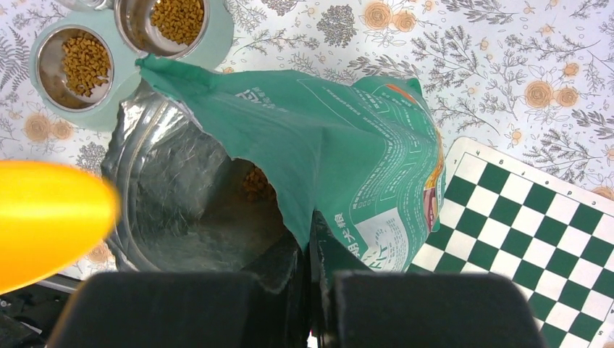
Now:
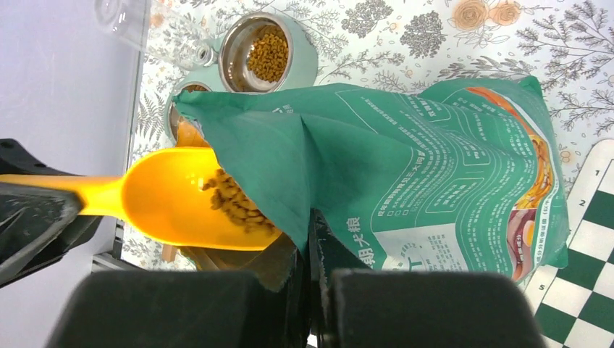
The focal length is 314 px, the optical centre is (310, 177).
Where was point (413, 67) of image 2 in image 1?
[326, 54]
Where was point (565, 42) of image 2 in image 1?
[444, 55]
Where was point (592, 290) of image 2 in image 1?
[444, 251]
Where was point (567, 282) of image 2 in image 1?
[428, 245]
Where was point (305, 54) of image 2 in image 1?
[222, 20]
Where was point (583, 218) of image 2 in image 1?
[444, 197]
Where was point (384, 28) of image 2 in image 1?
[302, 11]
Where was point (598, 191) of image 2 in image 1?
[454, 175]
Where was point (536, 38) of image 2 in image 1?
[424, 48]
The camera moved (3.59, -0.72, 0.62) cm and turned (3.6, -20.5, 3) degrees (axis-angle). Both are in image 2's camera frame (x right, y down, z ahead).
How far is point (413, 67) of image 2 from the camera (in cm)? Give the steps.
Match in image 1: (326, 54)
Lens distortion: small
With the camera's turn undone = (326, 54) rotated by (-3.6, 20.5, -3) degrees = (437, 64)
Parallax in x = 437 - 413 = 24 px
Pixels from centre = 437 - 310 = 127 px
Depth = (focal length · move right - pixels from centre · move ahead) / parallax = (314 · 3.59 - 127 · 0.62) / 24 = (1127.26 - 78.74) / 24 = 1048.52 / 24 = 43.7 cm
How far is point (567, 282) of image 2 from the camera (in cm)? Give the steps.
Match in image 1: (428, 245)
Lens distortion: small
With the camera's turn undone = (428, 245) rotated by (-3.6, 20.5, -3) degrees = (593, 274)
Parallax in x = 593 - 567 = 26 px
Pixels from centre = 593 - 310 = 283 px
Depth = (focal length · move right - pixels from centre · move ahead) / parallax = (314 · 3.59 - 283 · 0.62) / 26 = (1127.26 - 175.46) / 26 = 951.8 / 26 = 36.6 cm
